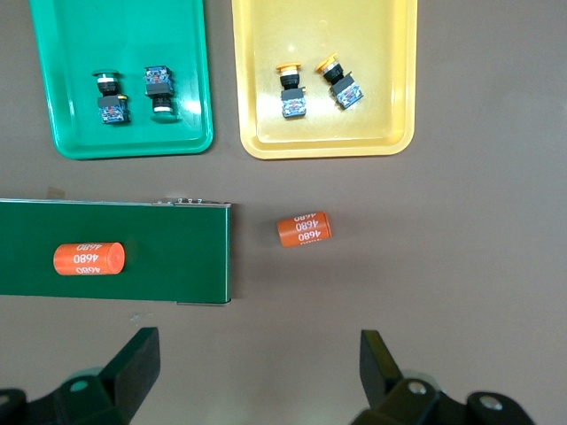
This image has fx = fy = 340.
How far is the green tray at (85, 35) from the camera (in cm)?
52.4
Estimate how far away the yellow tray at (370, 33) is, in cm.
50.9
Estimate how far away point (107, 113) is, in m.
0.52
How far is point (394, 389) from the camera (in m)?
0.11
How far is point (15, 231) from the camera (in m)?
0.52
